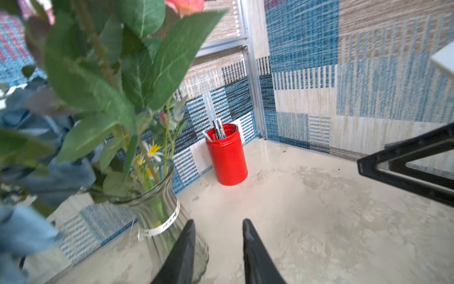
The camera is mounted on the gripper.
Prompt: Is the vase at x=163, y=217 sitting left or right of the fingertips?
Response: It's left for the vase at x=163, y=217.

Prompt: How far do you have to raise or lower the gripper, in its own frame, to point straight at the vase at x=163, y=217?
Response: The gripper should go 10.6 centimeters down.

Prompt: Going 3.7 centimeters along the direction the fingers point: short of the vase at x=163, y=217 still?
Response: yes

